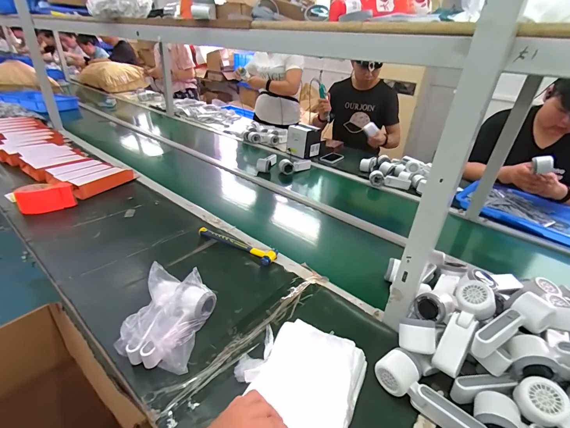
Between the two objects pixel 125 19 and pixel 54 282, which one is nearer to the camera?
pixel 54 282

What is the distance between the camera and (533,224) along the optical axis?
102.1 cm

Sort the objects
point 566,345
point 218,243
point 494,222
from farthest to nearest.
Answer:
1. point 494,222
2. point 218,243
3. point 566,345

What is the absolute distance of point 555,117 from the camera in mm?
1190

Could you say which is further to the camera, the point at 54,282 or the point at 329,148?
the point at 329,148

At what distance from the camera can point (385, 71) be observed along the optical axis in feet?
7.523

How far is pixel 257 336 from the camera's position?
57.4 centimetres

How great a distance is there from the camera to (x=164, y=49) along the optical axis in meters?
2.368

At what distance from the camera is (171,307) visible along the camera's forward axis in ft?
1.826

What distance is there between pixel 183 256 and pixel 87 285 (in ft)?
0.718

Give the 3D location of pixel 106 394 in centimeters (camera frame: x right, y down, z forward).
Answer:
(-43.3, 43.7, 72.1)

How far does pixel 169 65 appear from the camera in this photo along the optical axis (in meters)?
2.423

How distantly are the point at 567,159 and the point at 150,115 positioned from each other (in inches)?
101.00

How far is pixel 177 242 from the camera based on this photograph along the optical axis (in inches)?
33.04

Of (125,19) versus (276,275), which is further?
(125,19)

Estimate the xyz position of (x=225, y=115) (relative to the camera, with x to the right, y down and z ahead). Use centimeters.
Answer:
(-41.7, -69.3, 209.7)

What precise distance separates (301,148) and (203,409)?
1.188m

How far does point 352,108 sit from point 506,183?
918 millimetres

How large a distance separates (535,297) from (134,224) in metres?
0.973

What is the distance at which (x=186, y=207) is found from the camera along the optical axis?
3.310 feet

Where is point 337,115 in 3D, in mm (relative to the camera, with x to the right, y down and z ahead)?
(325, -608, 1825)

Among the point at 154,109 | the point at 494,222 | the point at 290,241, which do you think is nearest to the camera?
the point at 494,222

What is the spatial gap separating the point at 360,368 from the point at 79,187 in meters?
1.019
